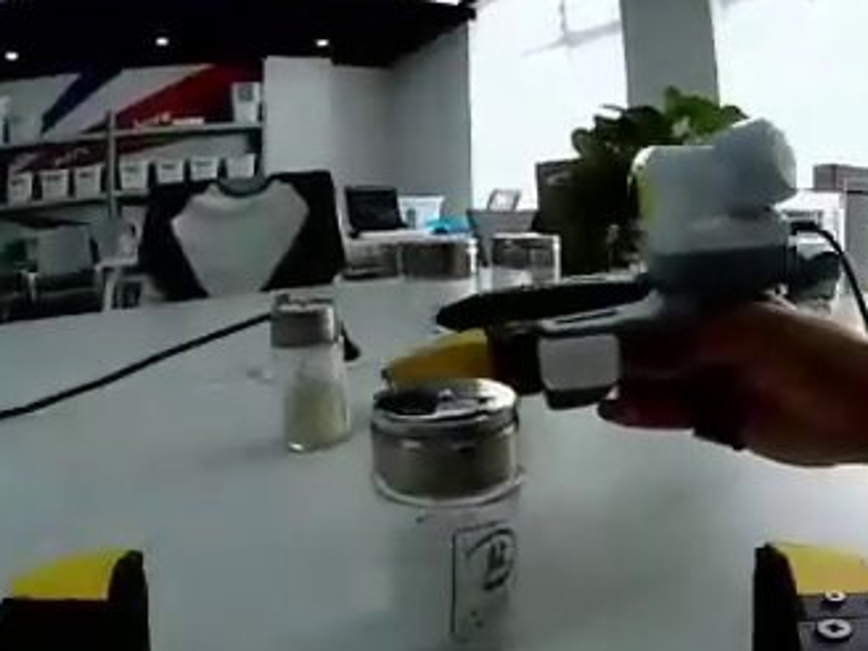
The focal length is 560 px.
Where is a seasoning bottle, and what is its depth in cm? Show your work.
Position in the image: (305, 321)
Edge pixels: (277, 377), (343, 370)
Size in pixels = √((343 − 277)² + (377 − 370)²) = 66 px
True size ≈ 4.1 cm
Depth = focal length × true size / size in pixels = 560 × 4.1 / 66 = 34.8 cm
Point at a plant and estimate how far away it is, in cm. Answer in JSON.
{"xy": [599, 197], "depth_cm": 100.8}
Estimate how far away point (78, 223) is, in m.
3.927
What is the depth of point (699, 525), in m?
0.229
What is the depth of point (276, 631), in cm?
16.9
